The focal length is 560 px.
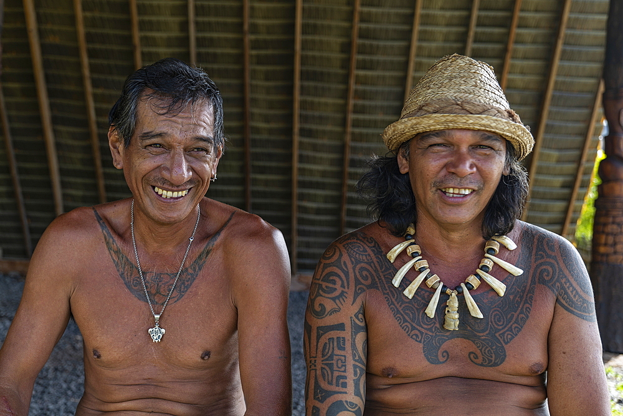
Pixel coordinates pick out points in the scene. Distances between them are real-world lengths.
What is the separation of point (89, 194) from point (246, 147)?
5.98ft

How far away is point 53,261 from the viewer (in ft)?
7.32

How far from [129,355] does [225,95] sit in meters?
3.63

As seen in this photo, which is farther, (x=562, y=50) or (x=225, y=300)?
(x=562, y=50)

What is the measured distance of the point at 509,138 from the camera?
6.91ft

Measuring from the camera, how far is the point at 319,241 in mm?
6250

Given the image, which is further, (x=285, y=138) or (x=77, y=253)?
(x=285, y=138)

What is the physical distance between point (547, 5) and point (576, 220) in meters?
2.38

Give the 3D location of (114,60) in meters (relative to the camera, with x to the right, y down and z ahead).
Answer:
(-1.84, -1.38, 5.24)

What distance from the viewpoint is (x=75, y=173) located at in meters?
5.87

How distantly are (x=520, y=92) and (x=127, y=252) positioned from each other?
14.1ft

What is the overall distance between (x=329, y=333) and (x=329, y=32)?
365 centimetres

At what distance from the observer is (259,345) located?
6.90ft

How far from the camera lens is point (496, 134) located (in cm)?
207

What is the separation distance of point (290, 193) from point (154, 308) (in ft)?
12.4

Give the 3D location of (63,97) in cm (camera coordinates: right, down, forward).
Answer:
(-240, -107, 543)

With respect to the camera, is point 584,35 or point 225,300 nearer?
point 225,300

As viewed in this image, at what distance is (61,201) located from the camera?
596cm

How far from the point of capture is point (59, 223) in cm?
230

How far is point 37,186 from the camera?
593 centimetres

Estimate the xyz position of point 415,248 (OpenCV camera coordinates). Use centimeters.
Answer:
(41, 16, 221)
